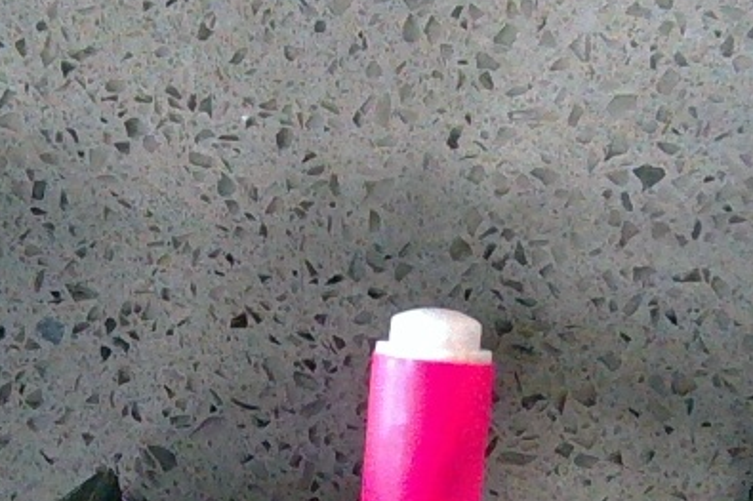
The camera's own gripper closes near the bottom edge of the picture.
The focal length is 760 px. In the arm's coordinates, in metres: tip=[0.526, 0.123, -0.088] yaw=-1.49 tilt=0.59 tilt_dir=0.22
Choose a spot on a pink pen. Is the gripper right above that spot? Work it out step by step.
Pink pen: at (429, 385)
Where the gripper would land: (421, 497)
Error right in the picture: about 0.000 m
Error up in the picture: about 0.015 m
Picture right, in the arm's axes = (cos(yaw), sin(yaw)) = (cos(-1.49), sin(-1.49)) = (0.081, -0.997)
Picture up, in the arm's axes = (-sin(yaw), cos(yaw)) = (0.997, 0.081)
Move = error right * picture right + error up * picture up = 0.000 * (0.081, -0.997) + 0.015 * (0.997, 0.081) = (0.015, 0.001) m
Target = tip + move = (0.526, 0.123) + (0.015, 0.001) = (0.541, 0.124) m
Length of the move = sqrt(0.015^2 + 0.001^2) = 0.015 m
Lined up (within 0.02 m)? 0.015 < 0.02, so yes
